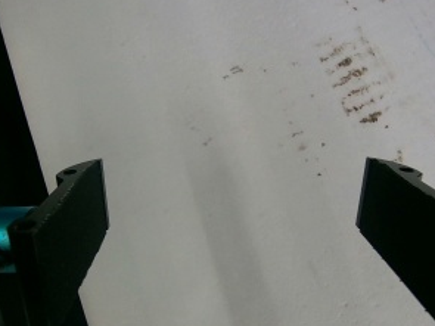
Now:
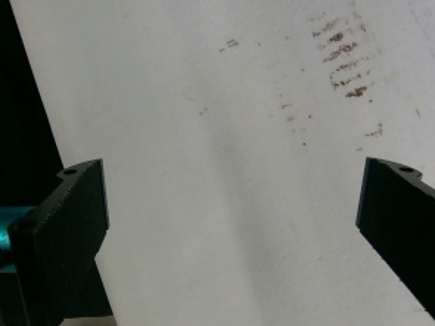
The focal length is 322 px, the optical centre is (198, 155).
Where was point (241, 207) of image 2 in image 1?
[253, 247]
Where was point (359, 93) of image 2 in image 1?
[373, 119]
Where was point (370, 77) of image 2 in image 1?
[384, 102]
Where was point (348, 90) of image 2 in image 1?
[362, 116]
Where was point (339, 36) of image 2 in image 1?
[348, 60]
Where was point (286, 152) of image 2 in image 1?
[300, 184]
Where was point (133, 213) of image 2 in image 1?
[130, 257]
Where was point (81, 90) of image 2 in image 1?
[75, 122]
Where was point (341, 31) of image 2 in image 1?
[349, 56]
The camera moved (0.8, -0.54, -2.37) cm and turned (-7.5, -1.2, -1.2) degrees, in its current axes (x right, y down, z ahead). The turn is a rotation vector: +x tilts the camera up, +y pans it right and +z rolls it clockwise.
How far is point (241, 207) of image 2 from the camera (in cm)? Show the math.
In image 1: (253, 247)
Lens distortion: small
With the camera's turn undone = (253, 247) rotated by (7.5, 1.2, 1.2) degrees = (257, 204)
Parallax in x = 257 - 241 = 16 px
Pixels from centre = 257 - 198 = 59 px
Depth = (focal length × move right - pixels from centre × move ahead) / parallax = (322 × 0.8 - 59 × (-2.37)) / 16 = (257.6 - (-139.83)) / 16 = 397.43 / 16 = 24.8 cm
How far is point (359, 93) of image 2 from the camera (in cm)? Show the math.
In image 1: (373, 119)
Lens distortion: small
With the camera's turn undone = (373, 119) rotated by (7.5, 1.2, 1.2) degrees = (387, 79)
Parallax in x = 387 - 359 = 28 px
Pixels from centre = 387 - 198 = 189 px
Depth = (focal length × move right - pixels from centre × move ahead) / parallax = (322 × 0.8 - 189 × (-2.37)) / 28 = (257.6 - (-447.93)) / 28 = 705.53 / 28 = 25.2 cm
